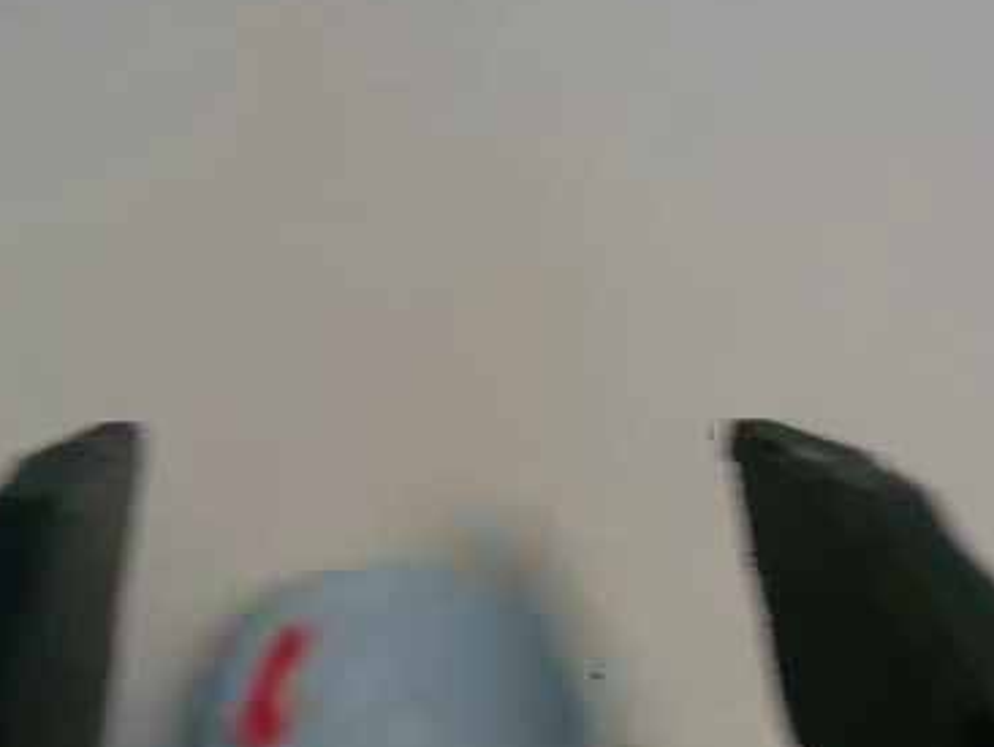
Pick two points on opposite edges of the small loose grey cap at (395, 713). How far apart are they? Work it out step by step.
True span ≈ 5.9 cm
Endpoints: (186, 708), (593, 718)
Span in the image = √((593 - 186)² + (718 - 708)²) = 407 px
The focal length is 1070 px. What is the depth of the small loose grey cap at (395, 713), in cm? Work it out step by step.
Distance = focal length × true span / span in the image = 1070 × 5.9 / 407 = 15.5 cm
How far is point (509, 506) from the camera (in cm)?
17.6
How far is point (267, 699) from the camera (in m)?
0.154
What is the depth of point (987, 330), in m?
0.198
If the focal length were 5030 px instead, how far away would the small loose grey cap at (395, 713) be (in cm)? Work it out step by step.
Distance = focal length × true span / span in the image = 5030 × 5.9 / 407 = 72.9 cm
